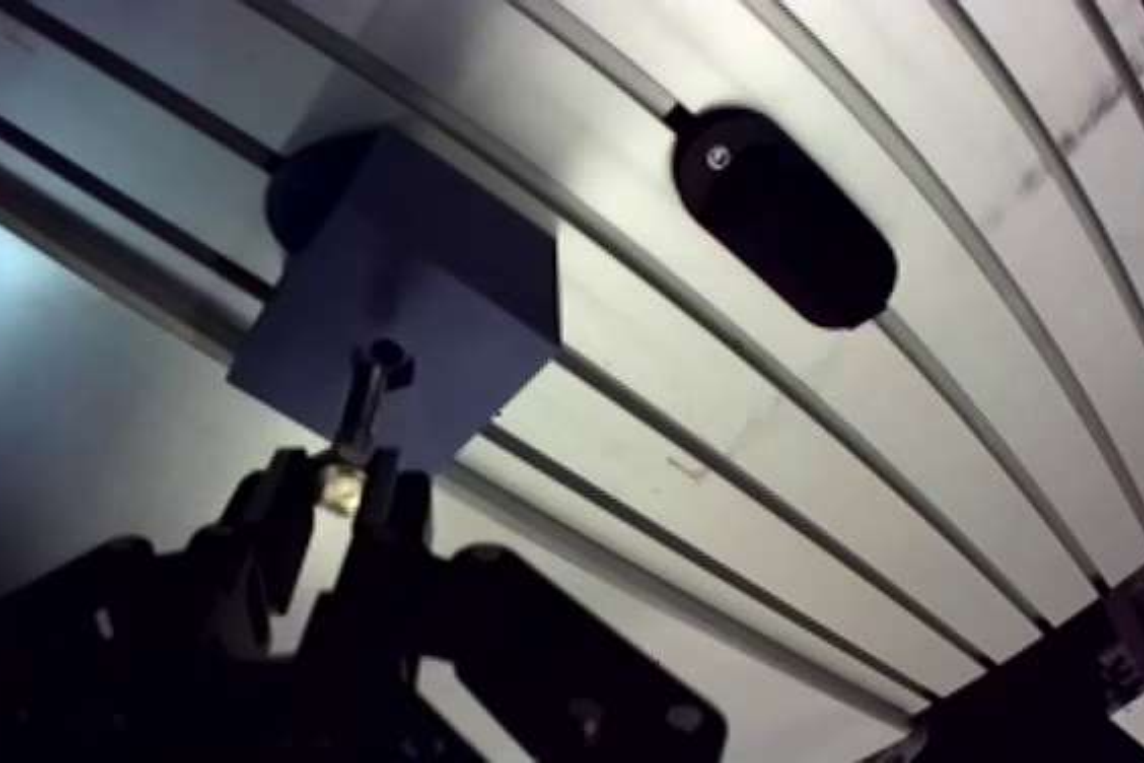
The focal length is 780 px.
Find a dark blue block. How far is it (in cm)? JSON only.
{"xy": [422, 266], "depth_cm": 20.7}
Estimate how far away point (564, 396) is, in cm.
31.9
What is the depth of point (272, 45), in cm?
23.5
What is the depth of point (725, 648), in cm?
40.2
